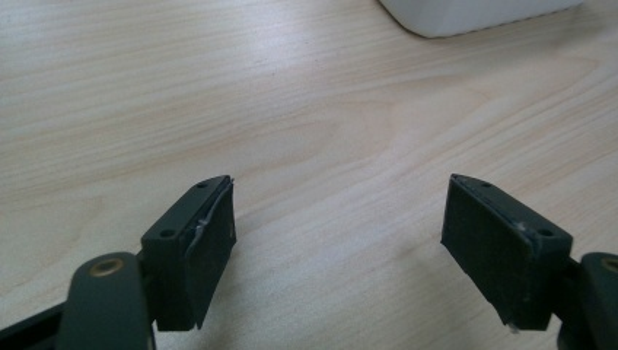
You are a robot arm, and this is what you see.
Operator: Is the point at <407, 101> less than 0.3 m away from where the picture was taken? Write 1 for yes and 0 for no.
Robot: 1
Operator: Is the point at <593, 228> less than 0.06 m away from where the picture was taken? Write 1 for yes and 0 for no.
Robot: 0
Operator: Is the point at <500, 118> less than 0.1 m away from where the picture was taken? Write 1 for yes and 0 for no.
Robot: 0
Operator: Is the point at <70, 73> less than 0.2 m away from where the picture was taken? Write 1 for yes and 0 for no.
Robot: 1
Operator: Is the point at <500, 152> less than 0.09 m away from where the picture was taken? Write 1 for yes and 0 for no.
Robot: 0
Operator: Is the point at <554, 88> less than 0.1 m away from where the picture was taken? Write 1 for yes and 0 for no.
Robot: 0
